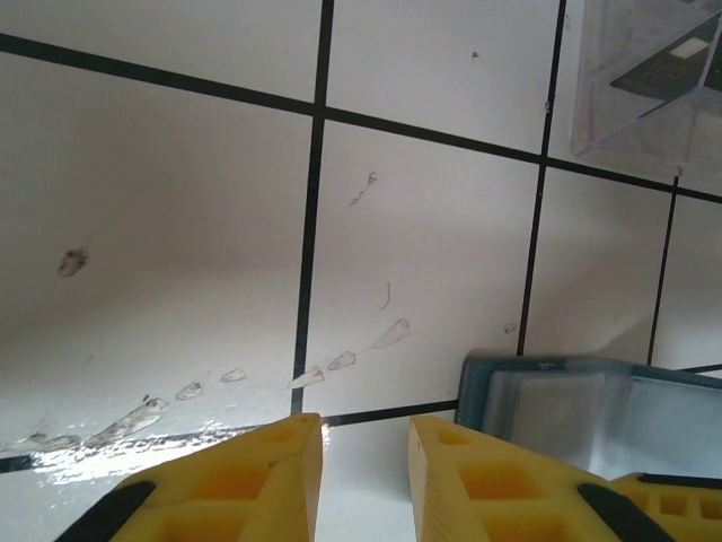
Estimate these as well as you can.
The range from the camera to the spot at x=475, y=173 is 16.7 cm.
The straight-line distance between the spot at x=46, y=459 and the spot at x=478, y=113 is 17.2 cm.
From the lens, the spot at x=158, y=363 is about 12.3 cm away.
